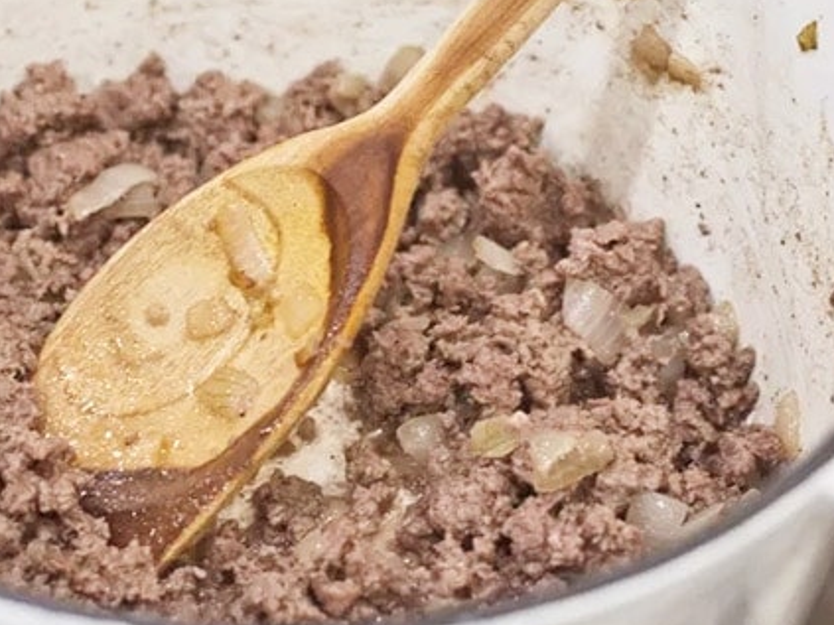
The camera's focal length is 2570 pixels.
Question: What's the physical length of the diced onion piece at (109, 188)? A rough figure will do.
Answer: 0.02 meters

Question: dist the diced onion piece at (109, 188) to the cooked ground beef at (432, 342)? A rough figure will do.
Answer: 0.07 meters

